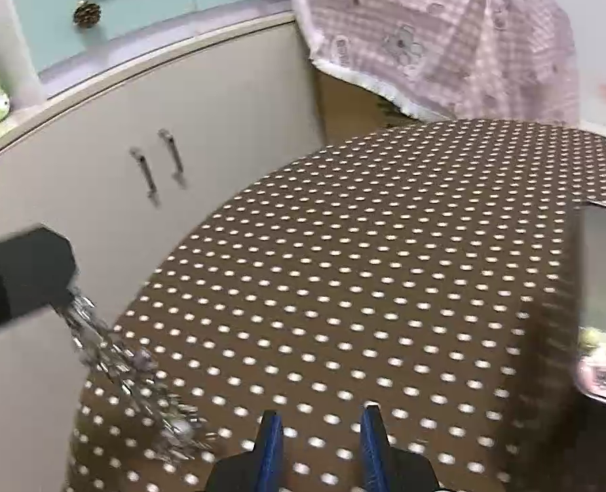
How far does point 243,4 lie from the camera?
35.19 inches

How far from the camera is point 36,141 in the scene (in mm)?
547

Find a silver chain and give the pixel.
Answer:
(136, 379)

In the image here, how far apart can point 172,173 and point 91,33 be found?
0.33m

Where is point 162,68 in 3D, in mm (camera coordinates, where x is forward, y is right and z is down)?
(698, -255, -336)

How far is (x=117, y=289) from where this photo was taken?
2.394 feet

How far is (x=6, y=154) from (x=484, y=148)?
2.058 feet

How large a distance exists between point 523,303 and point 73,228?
67.2 cm

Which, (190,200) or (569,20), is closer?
(190,200)

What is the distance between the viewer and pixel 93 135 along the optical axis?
626 millimetres

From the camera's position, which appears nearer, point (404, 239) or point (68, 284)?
point (68, 284)

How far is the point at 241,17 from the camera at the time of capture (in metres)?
0.91

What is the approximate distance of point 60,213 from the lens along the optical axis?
0.61 metres

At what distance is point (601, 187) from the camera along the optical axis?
0.27 m

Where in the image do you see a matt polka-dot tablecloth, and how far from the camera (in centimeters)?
(393, 254), 22.9 centimeters

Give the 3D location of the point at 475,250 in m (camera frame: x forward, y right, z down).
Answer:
(0.223, 0.097, 0.000)

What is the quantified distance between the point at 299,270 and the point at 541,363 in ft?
0.44

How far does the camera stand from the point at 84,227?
65.3cm

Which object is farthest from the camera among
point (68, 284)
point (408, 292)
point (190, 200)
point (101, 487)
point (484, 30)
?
point (190, 200)
